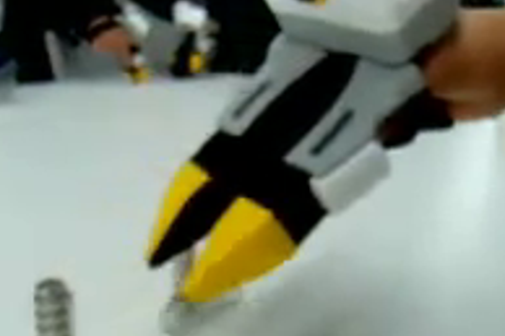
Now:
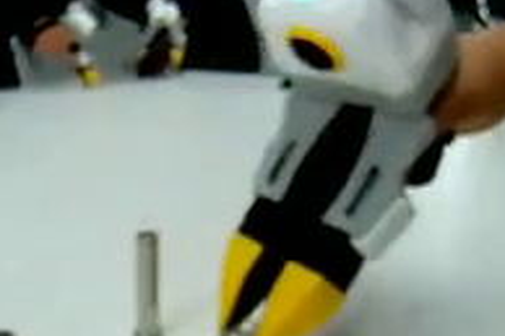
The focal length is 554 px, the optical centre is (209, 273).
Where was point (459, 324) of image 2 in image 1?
[475, 311]
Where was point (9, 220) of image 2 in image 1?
[48, 200]
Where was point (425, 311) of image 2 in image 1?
[443, 298]
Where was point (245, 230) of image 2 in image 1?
moved
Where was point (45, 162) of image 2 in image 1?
[82, 151]
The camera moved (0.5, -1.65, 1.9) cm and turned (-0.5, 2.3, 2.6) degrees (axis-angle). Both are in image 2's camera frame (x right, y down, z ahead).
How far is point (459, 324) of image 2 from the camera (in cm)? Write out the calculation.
Same point in image 1: (475, 311)
Lens distortion: too large to triangulate
Estimated depth ≈ 30.7 cm
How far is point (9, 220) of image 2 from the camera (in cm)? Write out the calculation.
Same point in image 1: (48, 200)
Lens distortion: too large to triangulate
Estimated depth ≈ 43.5 cm
